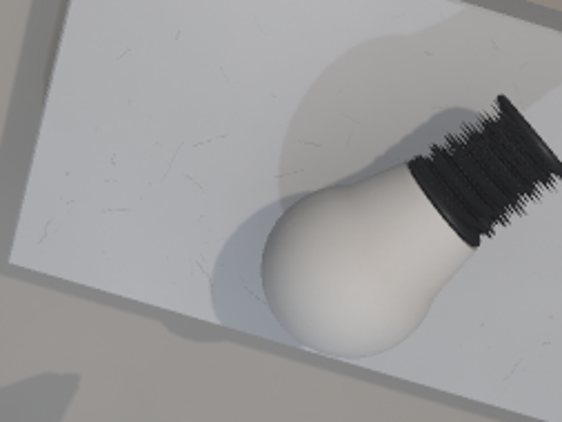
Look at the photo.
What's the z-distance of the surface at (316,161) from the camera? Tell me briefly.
About 22.1 cm from the camera.

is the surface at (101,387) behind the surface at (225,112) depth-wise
yes

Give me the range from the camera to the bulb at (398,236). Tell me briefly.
19.2 cm or so.

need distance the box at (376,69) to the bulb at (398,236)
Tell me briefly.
Around 4.4 cm.

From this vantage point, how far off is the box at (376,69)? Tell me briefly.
21.1 cm or so.

